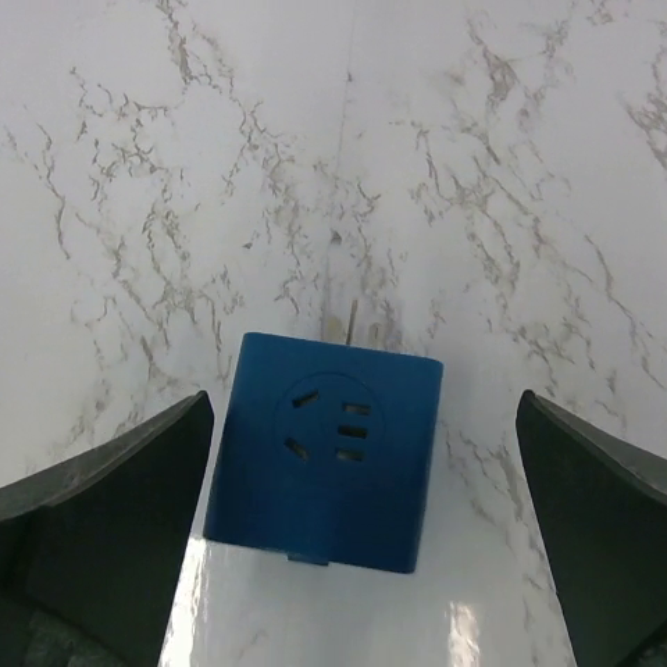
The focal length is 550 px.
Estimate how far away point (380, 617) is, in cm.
19.1
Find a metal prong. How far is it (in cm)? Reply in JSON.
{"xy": [350, 324], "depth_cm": 22.1}
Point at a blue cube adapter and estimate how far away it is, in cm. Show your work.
Pixel: (324, 450)
Opposite edges: (307, 561), (341, 344)
Size in the image = sqrt((341 - 307)**2 + (561 - 344)**2) = 220 px
Physical size ~ 5.9 cm
Distance = focal length * physical size / size in the image = 550 * 5.9 / 220 = 14.8 cm
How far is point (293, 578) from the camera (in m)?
0.194
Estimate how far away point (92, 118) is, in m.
0.247
